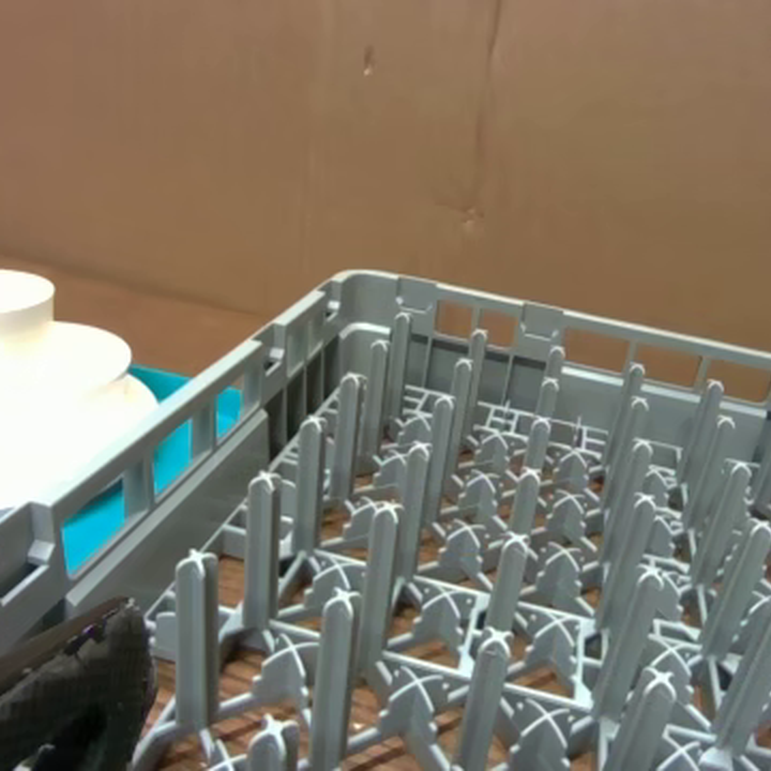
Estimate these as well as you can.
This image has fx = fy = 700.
Question: What's the lateral misalignment of the round white plate at <24, 452> relative to the jaws?
Answer: left: 24.2 centimeters

Question: How far is it, along the gripper's heading, from the fingertips to the round white plate at <24, 452>?
Answer: 24.4 centimeters

